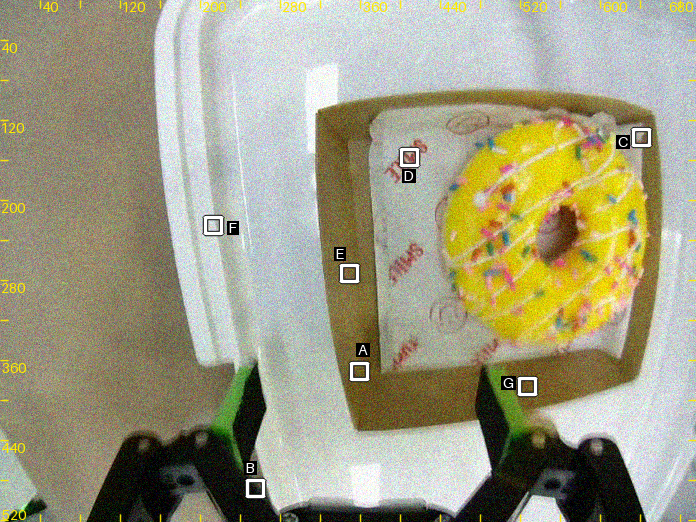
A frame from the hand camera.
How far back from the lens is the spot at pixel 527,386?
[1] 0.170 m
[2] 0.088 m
[1]
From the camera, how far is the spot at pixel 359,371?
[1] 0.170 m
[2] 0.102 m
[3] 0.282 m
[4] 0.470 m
[1]
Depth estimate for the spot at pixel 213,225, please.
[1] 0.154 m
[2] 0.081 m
[1]
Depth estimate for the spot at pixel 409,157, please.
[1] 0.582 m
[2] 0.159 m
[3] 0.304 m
[2]
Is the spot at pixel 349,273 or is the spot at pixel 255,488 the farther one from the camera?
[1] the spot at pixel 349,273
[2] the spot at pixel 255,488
[1]
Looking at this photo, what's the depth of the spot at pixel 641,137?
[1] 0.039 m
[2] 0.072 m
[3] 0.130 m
[3]
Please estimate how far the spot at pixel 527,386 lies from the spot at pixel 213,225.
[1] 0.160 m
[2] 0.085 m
[1]
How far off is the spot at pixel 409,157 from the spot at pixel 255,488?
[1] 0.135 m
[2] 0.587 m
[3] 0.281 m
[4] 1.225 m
[1]
